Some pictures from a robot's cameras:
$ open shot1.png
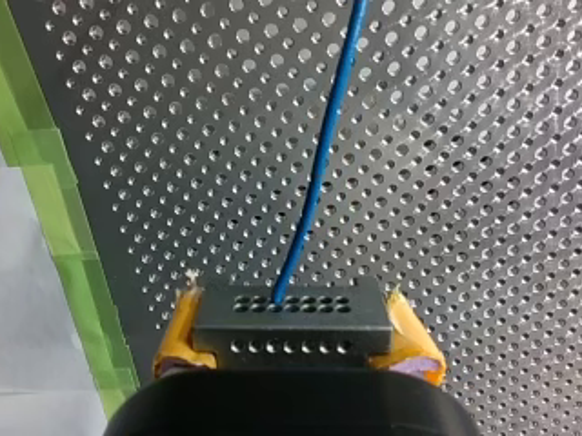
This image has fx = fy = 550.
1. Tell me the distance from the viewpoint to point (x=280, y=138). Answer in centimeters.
Point (x=280, y=138) appears at a camera distance of 41.3 cm.
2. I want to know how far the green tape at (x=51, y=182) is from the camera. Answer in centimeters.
The camera sees the green tape at (x=51, y=182) at a depth of 43.5 cm.
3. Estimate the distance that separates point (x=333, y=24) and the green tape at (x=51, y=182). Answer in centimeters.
The Euclidean distance from point (x=333, y=24) to the green tape at (x=51, y=182) measures 24.9 cm.
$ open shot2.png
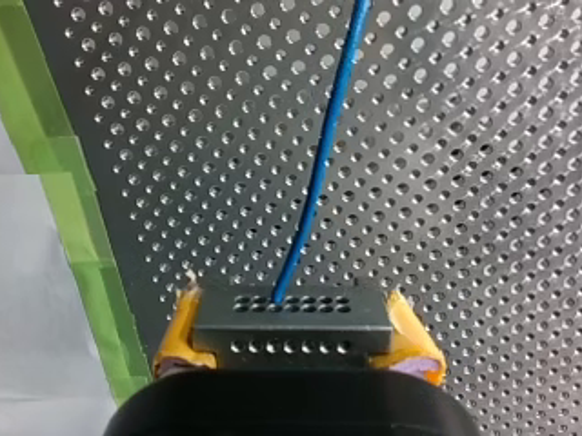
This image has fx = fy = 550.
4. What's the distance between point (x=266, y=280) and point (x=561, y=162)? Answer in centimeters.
Measured in 3D, the distance from point (x=266, y=280) to point (x=561, y=162) is 23.8 cm.
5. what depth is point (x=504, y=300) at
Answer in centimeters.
The depth of point (x=504, y=300) is 45.0 cm.
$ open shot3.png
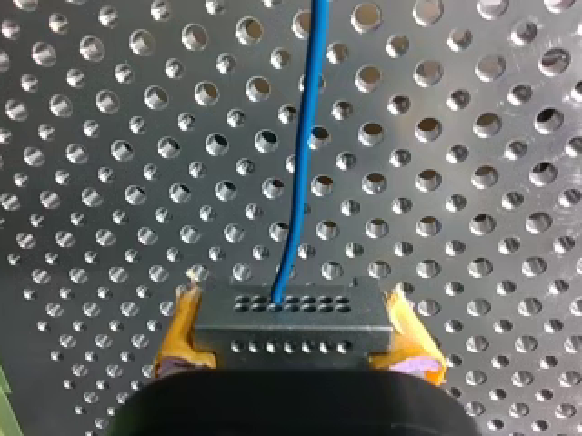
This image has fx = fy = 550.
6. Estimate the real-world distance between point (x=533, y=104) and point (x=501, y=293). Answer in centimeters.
Between point (x=533, y=104) and point (x=501, y=293), the distance is 8.0 cm.
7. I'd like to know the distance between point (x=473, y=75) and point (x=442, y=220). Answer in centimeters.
The 3D distance between point (x=473, y=75) and point (x=442, y=220) comes to 5.7 cm.
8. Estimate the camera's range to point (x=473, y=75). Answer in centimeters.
Point (x=473, y=75) lies at roughly 18.9 cm from the camera.
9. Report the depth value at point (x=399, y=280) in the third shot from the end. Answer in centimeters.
The z-distance from the camera to point (x=399, y=280) in the third shot from the end is 46.6 cm.
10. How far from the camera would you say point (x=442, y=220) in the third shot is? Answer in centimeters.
The depth of point (x=442, y=220) in the third shot is 21.6 cm.
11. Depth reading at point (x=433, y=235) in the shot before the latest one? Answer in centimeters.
Point (x=433, y=235) in the shot before the latest one sits 42.8 cm from the camera.
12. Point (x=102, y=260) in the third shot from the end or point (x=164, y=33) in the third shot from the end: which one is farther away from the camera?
Ranking point (x=102, y=260) in the third shot from the end and point (x=164, y=33) in the third shot from the end by depth, the farther comes out as point (x=102, y=260) in the third shot from the end.
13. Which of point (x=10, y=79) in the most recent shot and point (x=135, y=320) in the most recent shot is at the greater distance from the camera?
Of point (x=10, y=79) in the most recent shot and point (x=135, y=320) in the most recent shot, the camera is farther from point (x=135, y=320) in the most recent shot.
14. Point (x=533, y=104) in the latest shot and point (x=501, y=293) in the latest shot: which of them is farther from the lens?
In terms of distance to the camera, between point (x=533, y=104) in the latest shot and point (x=501, y=293) in the latest shot the larger belongs to point (x=501, y=293) in the latest shot.
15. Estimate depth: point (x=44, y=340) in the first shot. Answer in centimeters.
The depth of point (x=44, y=340) in the first shot is 51.1 cm.
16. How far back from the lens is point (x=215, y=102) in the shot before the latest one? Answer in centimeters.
The distance from the camera to point (x=215, y=102) in the shot before the latest one is 39.1 cm.
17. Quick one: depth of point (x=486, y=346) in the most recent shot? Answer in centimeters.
In camera coordinates, point (x=486, y=346) in the most recent shot has a depth of 24.4 cm.
